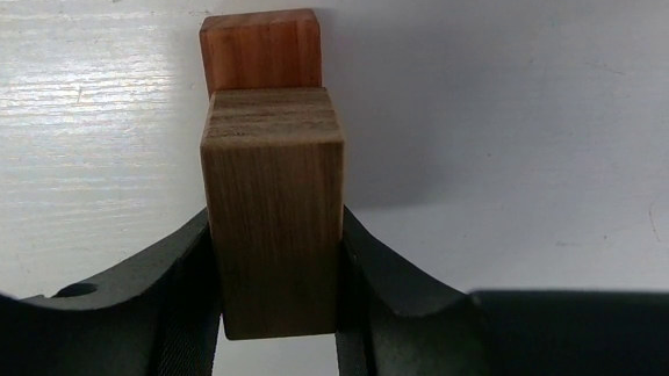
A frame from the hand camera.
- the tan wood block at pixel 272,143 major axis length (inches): 2.5
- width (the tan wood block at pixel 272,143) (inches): 1.1
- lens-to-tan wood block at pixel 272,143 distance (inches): 3.6
